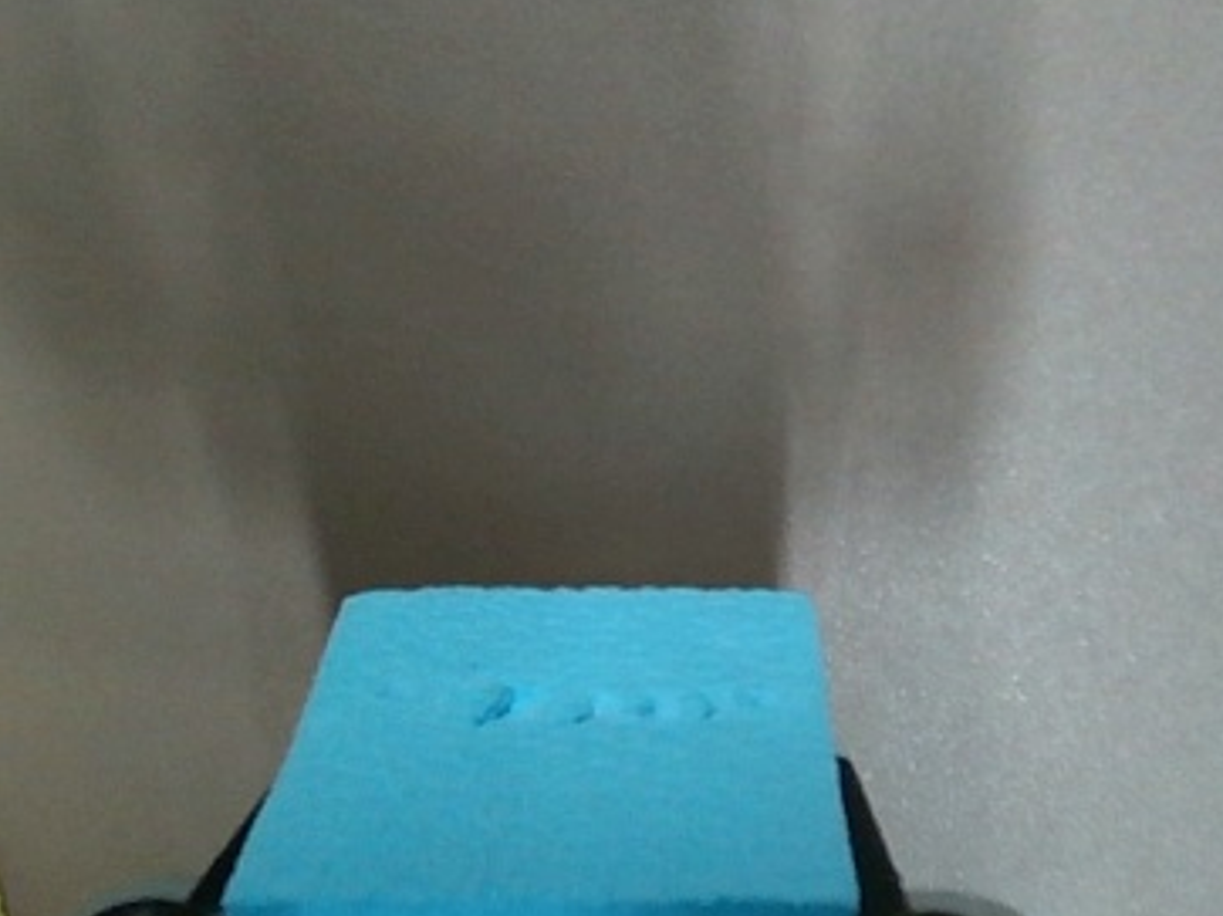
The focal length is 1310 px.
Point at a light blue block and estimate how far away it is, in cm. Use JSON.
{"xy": [545, 890], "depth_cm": 11.7}
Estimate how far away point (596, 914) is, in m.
0.12
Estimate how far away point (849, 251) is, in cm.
17.2
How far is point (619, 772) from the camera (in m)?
0.13
